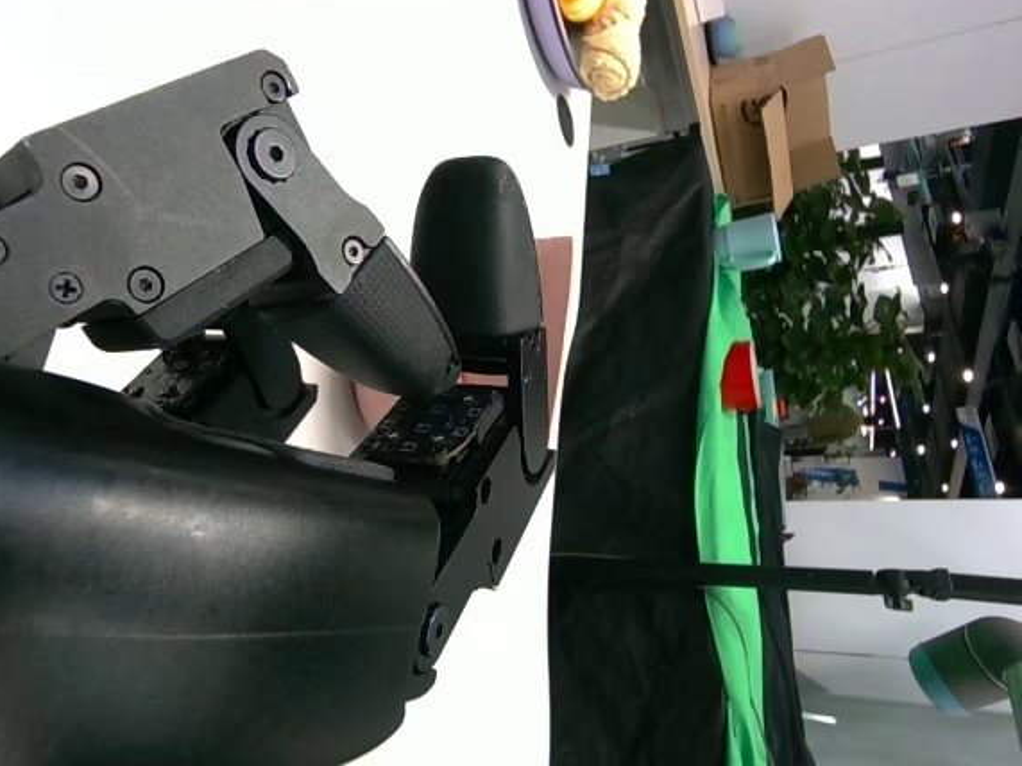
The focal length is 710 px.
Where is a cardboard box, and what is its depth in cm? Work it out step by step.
Pixel: (768, 99)
Opposite edges: (768, 55), (790, 201)
Span in pixels = √((790 − 768)² + (201 − 55)²) = 148 px
Real span ≈ 36.7 cm
Distance from the camera = focal length × real span / span in pixels = 710 × 36.7 / 148 = 176.1 cm
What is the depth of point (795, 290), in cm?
314.8
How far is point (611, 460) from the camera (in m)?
0.903
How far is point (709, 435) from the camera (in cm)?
87.4
